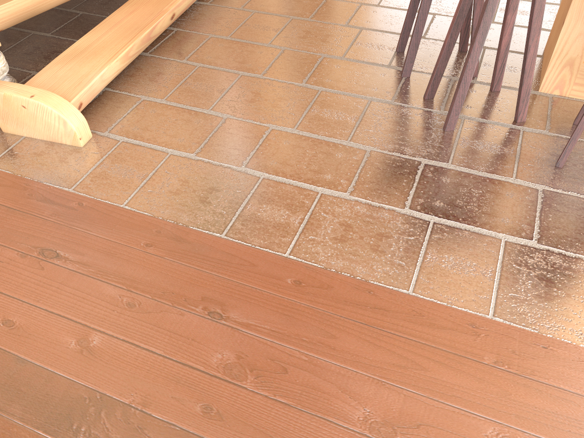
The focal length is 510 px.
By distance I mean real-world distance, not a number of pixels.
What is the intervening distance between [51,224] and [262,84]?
1438mm

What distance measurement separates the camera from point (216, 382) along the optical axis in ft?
5.64

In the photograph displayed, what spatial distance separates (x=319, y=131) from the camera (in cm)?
269

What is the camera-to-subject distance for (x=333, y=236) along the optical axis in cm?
217

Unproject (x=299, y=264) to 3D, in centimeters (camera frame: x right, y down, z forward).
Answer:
(3, 19, 206)

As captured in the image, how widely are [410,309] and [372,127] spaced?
3.77ft

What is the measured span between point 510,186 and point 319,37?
5.63 ft

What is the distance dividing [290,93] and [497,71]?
1.16 metres

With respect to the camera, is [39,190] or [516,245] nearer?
[516,245]

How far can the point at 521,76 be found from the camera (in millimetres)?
2528

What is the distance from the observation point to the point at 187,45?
338cm

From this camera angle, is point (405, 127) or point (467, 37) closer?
point (405, 127)

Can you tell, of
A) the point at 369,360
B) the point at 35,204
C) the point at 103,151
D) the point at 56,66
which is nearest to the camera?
the point at 369,360

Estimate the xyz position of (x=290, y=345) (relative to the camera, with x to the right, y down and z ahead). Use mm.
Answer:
(-5, 453, 1807)

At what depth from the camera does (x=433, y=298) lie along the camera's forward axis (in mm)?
1932

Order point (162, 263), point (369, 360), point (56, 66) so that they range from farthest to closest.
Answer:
1. point (56, 66)
2. point (162, 263)
3. point (369, 360)

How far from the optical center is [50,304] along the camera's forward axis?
6.43 feet

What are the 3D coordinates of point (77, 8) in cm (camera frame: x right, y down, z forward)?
(-163, -160, 384)

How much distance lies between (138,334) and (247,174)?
95 cm

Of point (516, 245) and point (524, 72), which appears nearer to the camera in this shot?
point (516, 245)

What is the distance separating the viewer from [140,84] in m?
3.06

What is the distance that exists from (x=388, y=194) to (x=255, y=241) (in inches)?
26.1

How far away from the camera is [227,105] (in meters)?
2.88
